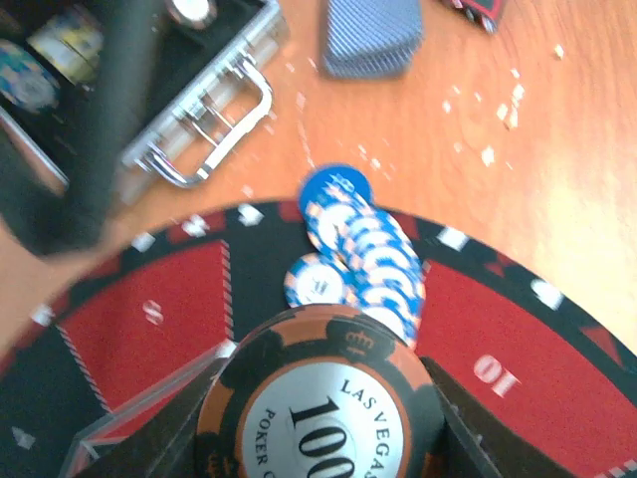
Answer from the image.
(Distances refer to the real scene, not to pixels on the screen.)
The distance from point (x=283, y=77) to point (x=310, y=292) is 18 cm.
From the lens, point (x=327, y=277) is about 23 cm away.
From the look of it, point (x=167, y=378) is 25 cm from the camera.
